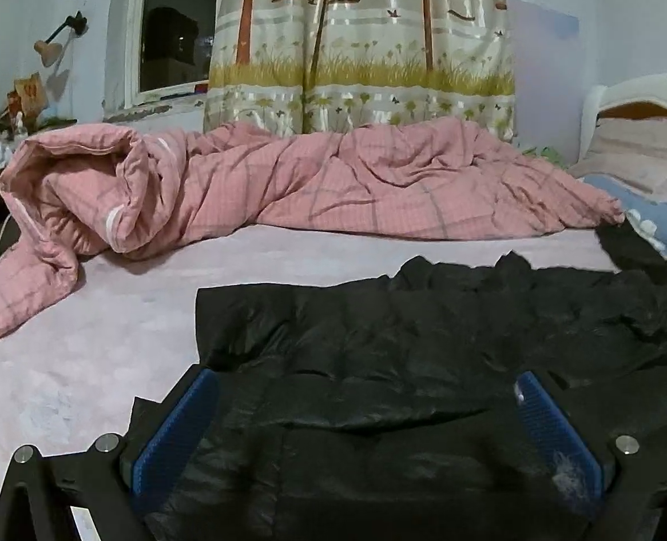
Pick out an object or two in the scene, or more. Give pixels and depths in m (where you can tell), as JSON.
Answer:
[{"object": "rumpled pink checked quilt", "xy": [309, 193], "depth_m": 0.680}, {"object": "pink bed sheet", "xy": [52, 371]}, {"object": "black puffy jacket", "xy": [424, 341], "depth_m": 0.286}]

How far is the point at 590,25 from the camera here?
1.020 m

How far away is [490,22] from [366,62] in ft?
1.850

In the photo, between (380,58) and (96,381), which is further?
(380,58)

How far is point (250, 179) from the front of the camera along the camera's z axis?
667 millimetres

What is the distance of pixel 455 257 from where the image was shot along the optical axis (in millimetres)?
538

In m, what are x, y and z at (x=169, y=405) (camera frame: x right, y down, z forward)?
(-0.047, 0.038, 0.086)

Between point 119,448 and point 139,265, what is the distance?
0.543 m

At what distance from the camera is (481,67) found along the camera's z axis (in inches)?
43.50

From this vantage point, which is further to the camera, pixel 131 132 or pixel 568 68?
pixel 568 68

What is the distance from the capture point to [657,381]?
20.2 centimetres

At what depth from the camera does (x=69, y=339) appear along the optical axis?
0.329 meters

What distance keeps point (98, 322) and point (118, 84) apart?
5.104ft

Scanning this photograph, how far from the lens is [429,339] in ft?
0.947

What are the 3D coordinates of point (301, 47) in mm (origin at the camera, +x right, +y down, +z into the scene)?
(-130, -793, 1069)

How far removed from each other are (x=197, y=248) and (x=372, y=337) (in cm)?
42.6

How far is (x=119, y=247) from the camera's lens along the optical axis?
453 mm

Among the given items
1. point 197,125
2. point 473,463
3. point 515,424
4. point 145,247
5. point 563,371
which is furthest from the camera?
point 197,125
